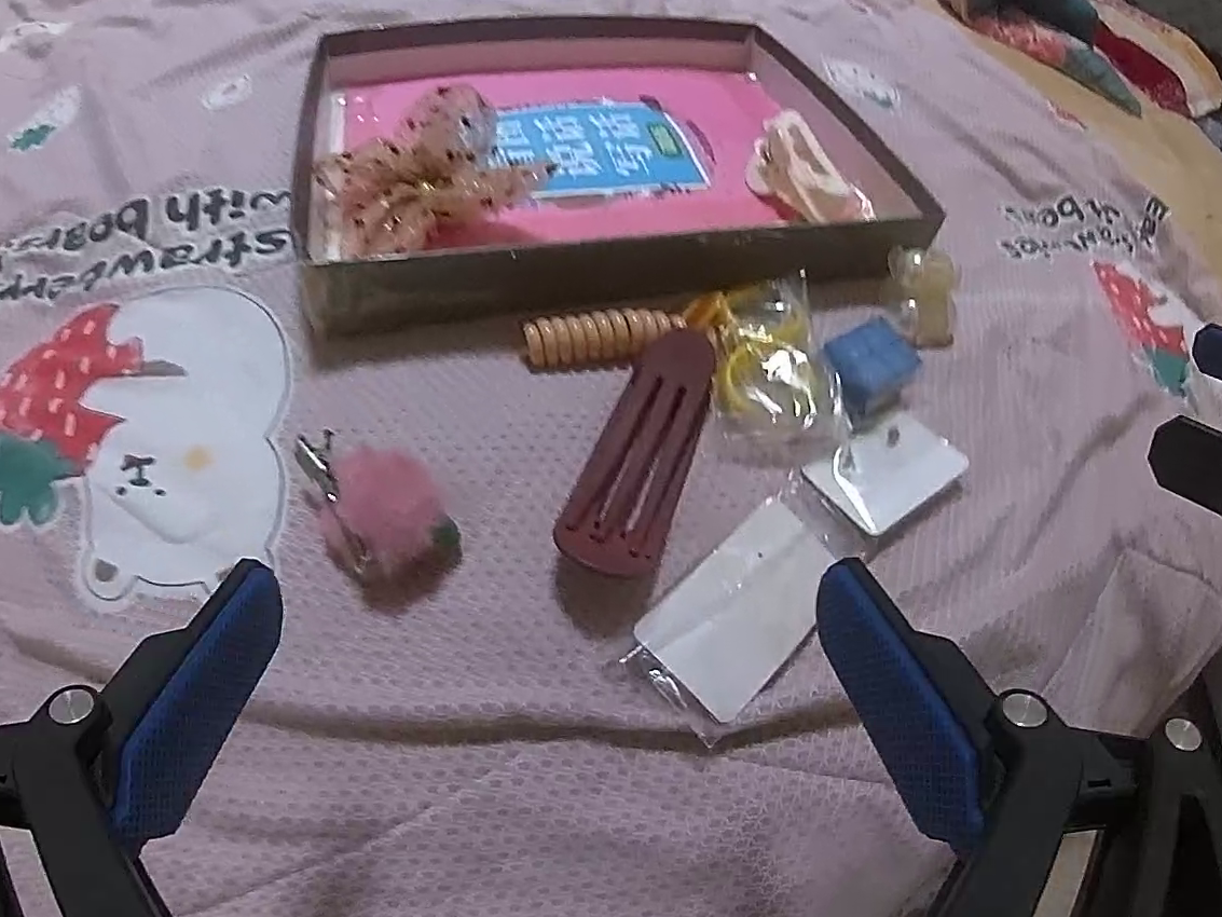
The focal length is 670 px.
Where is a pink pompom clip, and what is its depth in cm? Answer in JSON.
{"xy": [381, 516], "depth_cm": 17.9}
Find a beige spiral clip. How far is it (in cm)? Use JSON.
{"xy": [608, 336], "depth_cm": 25.1}
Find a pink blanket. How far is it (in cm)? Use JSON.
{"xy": [3, 413], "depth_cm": 21.1}
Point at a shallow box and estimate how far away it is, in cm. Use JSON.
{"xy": [536, 257], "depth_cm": 24.5}
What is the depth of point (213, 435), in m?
0.218
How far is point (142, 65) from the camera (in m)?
0.381
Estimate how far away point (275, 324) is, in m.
0.258
